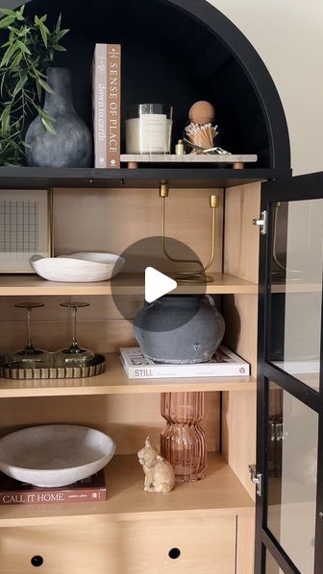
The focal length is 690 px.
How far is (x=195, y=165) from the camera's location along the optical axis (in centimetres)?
147

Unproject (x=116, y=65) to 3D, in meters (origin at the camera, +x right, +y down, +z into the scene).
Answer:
(-0.09, -0.43, 1.33)

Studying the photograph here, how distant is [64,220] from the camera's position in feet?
5.51

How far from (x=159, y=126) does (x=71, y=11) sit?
1.06 feet

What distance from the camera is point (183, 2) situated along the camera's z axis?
1279mm

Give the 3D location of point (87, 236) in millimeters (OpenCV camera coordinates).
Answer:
(-181, -124, 1689)

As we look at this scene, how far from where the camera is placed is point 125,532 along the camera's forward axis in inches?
59.2

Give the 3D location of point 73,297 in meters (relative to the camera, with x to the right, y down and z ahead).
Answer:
(-0.22, 0.03, 1.72)

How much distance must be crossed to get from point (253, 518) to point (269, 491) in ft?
0.41

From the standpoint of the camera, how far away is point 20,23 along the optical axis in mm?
1380

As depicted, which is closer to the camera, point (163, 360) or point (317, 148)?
point (163, 360)

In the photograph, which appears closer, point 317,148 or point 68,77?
point 68,77

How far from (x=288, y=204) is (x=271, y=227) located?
9cm

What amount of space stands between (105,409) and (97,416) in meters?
0.03

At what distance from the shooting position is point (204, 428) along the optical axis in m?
1.79

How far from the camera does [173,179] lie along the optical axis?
53.4 inches

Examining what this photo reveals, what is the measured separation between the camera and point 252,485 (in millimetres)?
1514

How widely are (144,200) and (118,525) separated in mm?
763

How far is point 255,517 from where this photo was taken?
1.48m

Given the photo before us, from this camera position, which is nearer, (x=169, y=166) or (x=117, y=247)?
(x=169, y=166)

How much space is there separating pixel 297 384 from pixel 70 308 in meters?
0.68
